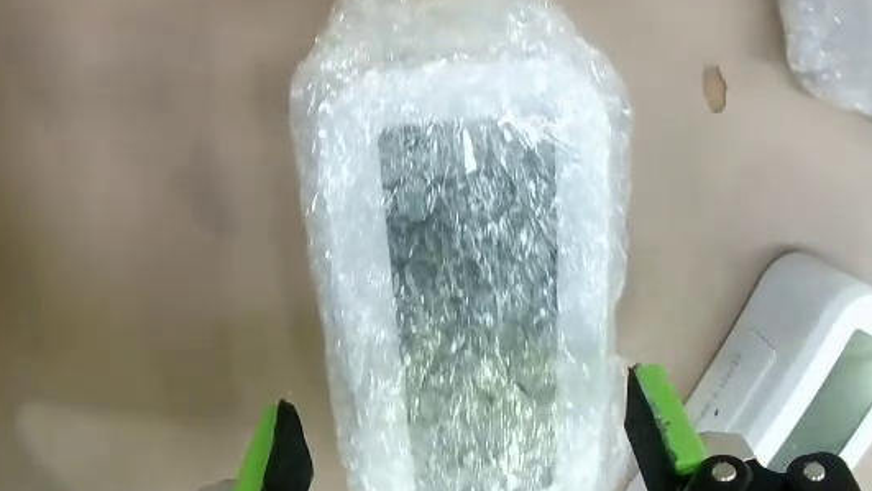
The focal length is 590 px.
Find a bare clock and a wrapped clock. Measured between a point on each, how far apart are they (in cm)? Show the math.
Bare clock: pixel (812, 385), depth ~ 18.1 cm
Wrapped clock: pixel (458, 270), depth ~ 15.1 cm
Difference in the image plane ~ 13.8 cm
Depth difference = 18.1 - 15.1 = 3.0 cm
Distance = sqrt(difference in the image plane**2 + depth difference**2) = sqrt(13.8**2 + 3.0**2) = 14.1 cm
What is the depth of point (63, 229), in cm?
19.0
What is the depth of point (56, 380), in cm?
20.9
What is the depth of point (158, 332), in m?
0.207
